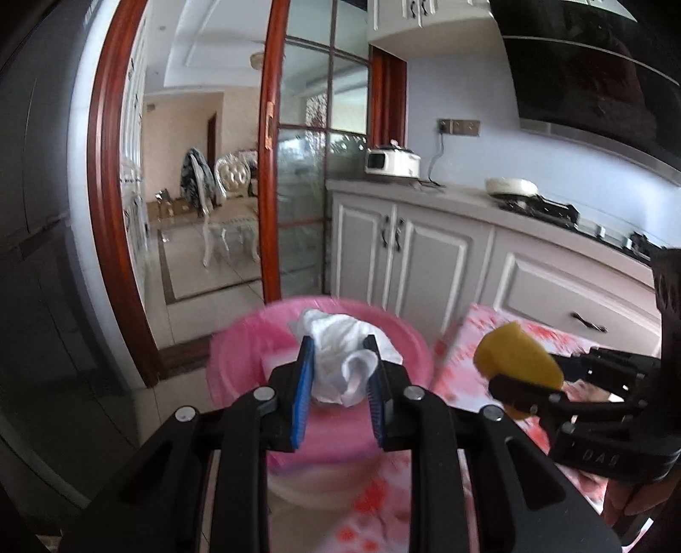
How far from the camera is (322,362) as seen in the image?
0.119 meters

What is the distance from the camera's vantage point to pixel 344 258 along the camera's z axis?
4.038 ft

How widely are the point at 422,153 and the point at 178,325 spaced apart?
1782 mm

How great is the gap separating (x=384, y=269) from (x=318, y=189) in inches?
23.95

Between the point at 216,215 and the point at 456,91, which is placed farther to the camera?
the point at 216,215

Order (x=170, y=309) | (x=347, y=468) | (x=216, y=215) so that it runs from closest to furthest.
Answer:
1. (x=347, y=468)
2. (x=170, y=309)
3. (x=216, y=215)

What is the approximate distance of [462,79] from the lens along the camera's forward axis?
981mm

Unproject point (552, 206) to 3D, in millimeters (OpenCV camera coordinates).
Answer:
(704, -245, 633)

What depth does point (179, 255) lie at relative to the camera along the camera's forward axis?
2.517 meters

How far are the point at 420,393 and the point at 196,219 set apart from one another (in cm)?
473.7

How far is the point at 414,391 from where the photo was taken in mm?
77

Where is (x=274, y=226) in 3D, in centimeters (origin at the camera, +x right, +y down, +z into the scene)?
(-30.3, -24.9, 118.1)

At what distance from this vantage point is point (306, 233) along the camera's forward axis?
1.391 meters

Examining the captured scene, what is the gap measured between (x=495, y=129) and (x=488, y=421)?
1.394 m

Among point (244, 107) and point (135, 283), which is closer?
point (135, 283)

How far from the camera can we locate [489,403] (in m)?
0.284

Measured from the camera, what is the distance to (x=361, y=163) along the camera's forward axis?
146.8 centimetres

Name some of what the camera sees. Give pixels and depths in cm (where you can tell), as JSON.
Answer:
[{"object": "sponge", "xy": [516, 355], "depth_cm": 13.8}, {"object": "pink bag", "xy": [238, 354], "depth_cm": 30.9}, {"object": "cooker", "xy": [391, 162], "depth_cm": 111.3}, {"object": "wooden-framed glass door", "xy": [272, 149]}, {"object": "crumpled white tissue", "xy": [340, 357], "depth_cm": 11.8}]
